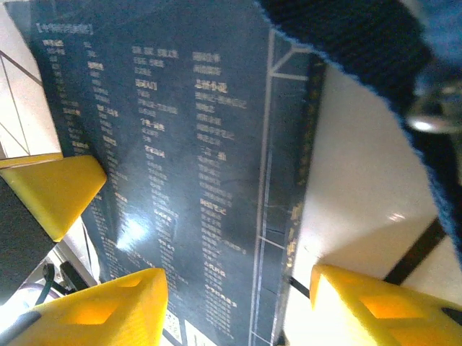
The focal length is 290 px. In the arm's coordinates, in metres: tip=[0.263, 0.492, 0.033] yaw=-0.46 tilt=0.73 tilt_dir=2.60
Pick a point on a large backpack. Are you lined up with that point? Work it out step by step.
Large backpack: at (346, 50)
Going straight down, the gripper lands at: (252, 267)
Gap right in the picture ≈ 0.024 m
Gap up in the picture ≈ 0.068 m
Picture right, in the arm's axes = (cos(yaw), sin(yaw)) = (cos(-0.46), sin(-0.46)) = (0.896, -0.444)
Picture up, in the arm's axes = (-sin(yaw), cos(yaw)) = (0.444, 0.896)
Move = gap right * picture right + gap up * picture up = 0.024 * (0.896, -0.444) + 0.068 * (0.444, 0.896) = (0.052, 0.050) m
New position = tip + move = (0.263, 0.492) + (0.052, 0.050) = (0.315, 0.542) m
Length of the move = sqrt(0.052^2 + 0.050^2) = 0.072 m
Lined up (within 0.02 m)? 0.072 >= 0.02, so no
